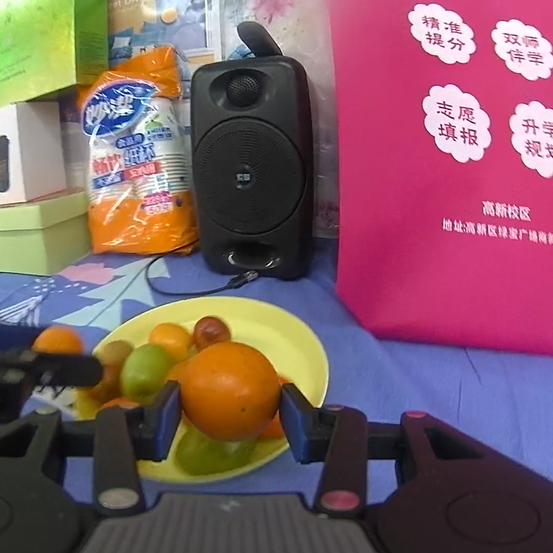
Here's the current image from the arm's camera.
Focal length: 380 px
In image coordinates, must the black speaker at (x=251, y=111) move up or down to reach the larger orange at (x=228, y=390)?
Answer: down
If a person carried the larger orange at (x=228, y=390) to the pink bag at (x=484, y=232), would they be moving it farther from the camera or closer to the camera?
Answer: farther
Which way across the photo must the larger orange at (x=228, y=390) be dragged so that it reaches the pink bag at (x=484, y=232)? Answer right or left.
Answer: right
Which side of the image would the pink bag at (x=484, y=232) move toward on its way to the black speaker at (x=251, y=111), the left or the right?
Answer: left
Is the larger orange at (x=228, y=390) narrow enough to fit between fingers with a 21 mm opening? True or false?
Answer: False.
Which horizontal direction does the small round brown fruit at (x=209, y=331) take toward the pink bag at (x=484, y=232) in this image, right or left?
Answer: right
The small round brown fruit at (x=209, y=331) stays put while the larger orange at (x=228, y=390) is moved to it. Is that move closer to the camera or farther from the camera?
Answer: farther
